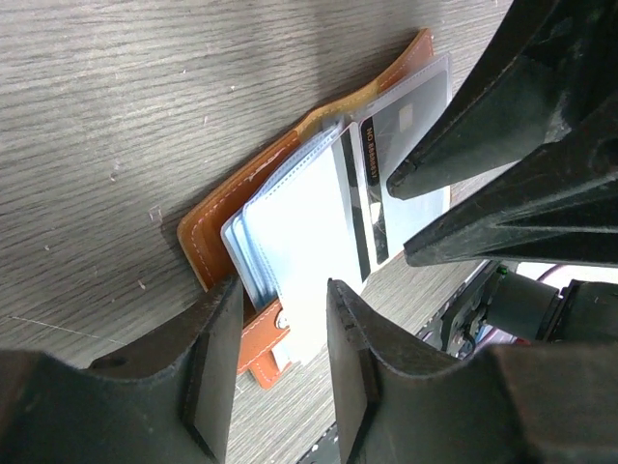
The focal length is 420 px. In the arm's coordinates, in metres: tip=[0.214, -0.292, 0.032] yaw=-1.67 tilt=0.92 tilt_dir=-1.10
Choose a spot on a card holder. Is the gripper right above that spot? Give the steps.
Card holder: pixel (200, 226)
Going straight down, the gripper lands at: (274, 280)
Error right in the image ≈ -0.022 m
Error up in the image ≈ 0.026 m
Image right, in the arm's axes = (cos(yaw), sin(yaw)) = (cos(-1.67), sin(-1.67)) = (-0.099, -0.995)
Image up, in the arm's axes = (-sin(yaw), cos(yaw)) = (0.995, -0.099)
Move = error right × image right + error up × image up = -0.022 × (-0.099, -0.995) + 0.026 × (0.995, -0.099) = (0.028, 0.019) m
Goal = tip + move = (0.214, -0.292) + (0.028, 0.019) = (0.242, -0.273) m
Distance to move = √(0.028² + 0.019²) = 0.034 m
Lined up (within 0.02 m)? 0.034 ≥ 0.02, so no
